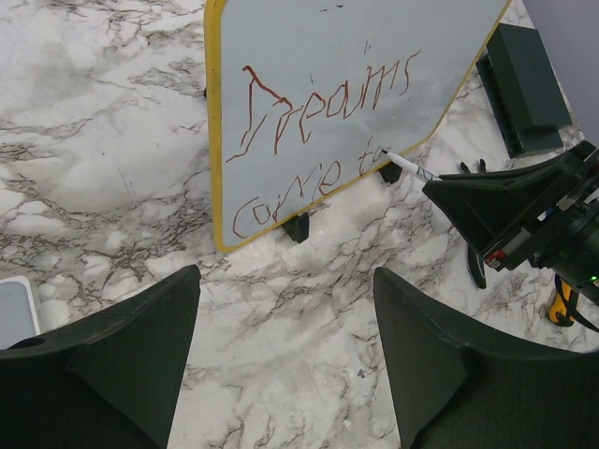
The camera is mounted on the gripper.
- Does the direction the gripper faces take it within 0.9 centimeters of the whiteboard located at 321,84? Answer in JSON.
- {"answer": false}
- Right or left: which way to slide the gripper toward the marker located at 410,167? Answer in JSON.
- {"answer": "right"}
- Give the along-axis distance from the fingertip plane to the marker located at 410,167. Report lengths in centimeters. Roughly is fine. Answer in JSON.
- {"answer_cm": 19}
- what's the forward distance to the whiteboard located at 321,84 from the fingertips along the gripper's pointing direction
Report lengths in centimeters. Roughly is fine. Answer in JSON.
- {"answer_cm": 13}
